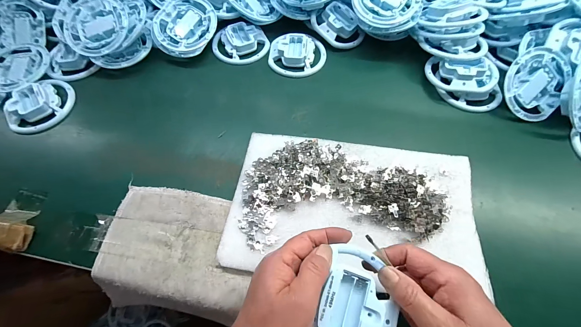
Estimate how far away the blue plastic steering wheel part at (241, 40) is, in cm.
46.8
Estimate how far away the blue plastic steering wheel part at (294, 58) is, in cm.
45.4
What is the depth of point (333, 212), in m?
0.318
